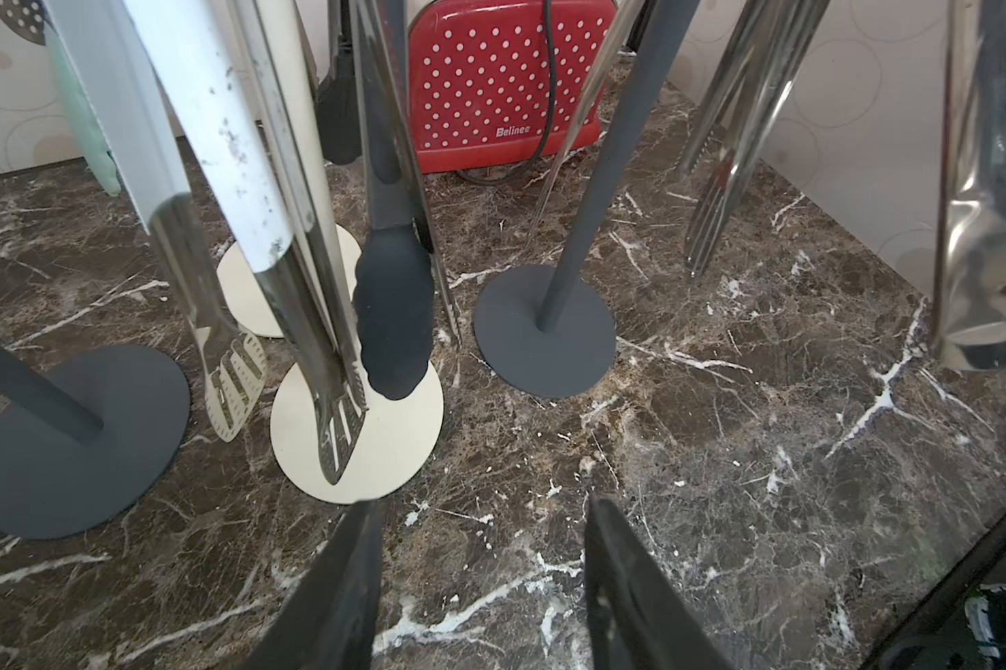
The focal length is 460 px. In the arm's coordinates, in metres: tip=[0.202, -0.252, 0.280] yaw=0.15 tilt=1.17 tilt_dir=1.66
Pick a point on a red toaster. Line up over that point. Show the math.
Red toaster: pixel (479, 63)
Spot straight below the gripper: (431, 629)
Gap right in the picture ≈ 0.018 m
Gap up in the picture ≈ 0.426 m
Picture right, in the arm's axes = (cos(yaw), sin(yaw)) = (cos(0.15), sin(0.15)) = (0.989, 0.149)
Picture up, in the arm's axes = (-sin(yaw), cos(yaw)) = (-0.149, 0.989)
Move = gap right × picture right + gap up × picture up = 0.018 × (0.989, 0.149) + 0.426 × (-0.149, 0.989) = (-0.046, 0.424) m
Goal = tip + move = (0.202, -0.252) + (-0.046, 0.424) = (0.156, 0.172) m
Length of the move = √((-0.046)² + 0.424²) = 0.426 m
Lined up already (within 0.02 m)? 0.426 ≥ 0.02, so no
